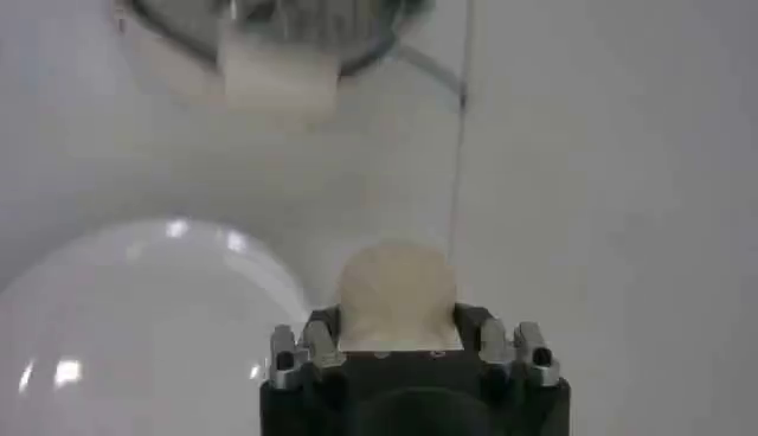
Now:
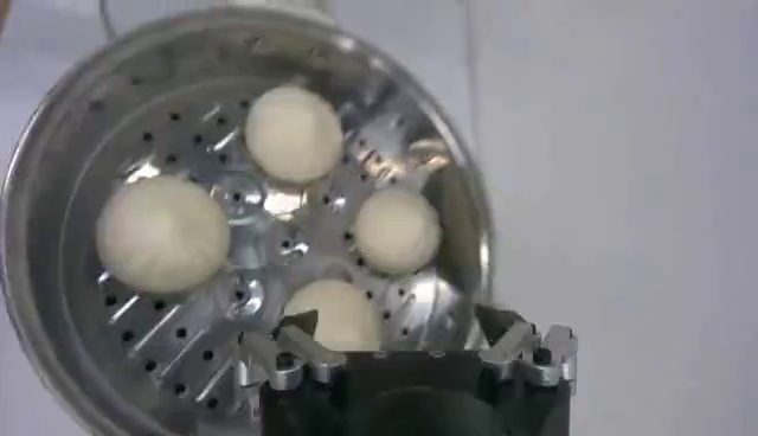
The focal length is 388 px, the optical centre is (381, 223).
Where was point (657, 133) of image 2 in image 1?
out of view
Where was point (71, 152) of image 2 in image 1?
out of view
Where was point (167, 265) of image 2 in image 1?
out of view
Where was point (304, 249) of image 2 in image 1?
out of view
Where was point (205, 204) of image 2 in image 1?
out of view
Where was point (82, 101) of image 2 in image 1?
out of view
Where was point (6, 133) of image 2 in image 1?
out of view
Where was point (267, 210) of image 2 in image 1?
out of view
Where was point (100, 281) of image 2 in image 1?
out of view
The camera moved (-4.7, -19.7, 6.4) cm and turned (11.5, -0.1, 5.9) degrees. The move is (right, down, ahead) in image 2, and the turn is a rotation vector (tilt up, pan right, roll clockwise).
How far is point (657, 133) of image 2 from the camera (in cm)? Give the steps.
Match in image 1: out of view, so can't triangulate
Depth by eye ≈ 40.8 cm
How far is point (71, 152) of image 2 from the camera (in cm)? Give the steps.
Match in image 1: out of view, so can't triangulate
Depth by eye ≈ 22.9 cm
